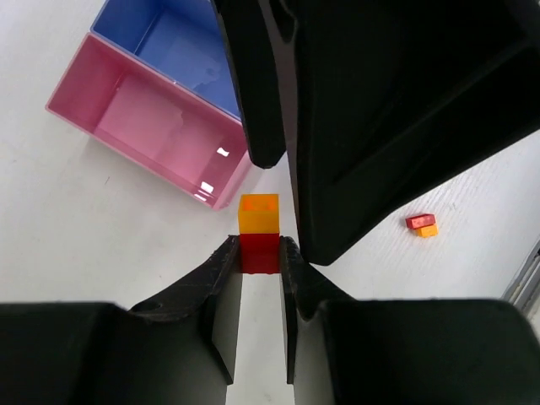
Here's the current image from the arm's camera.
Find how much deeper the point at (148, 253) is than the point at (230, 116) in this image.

0.074 meters

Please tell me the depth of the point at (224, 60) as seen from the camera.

0.336 meters

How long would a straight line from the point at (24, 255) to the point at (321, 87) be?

0.399 meters

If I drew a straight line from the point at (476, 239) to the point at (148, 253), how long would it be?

0.347 meters

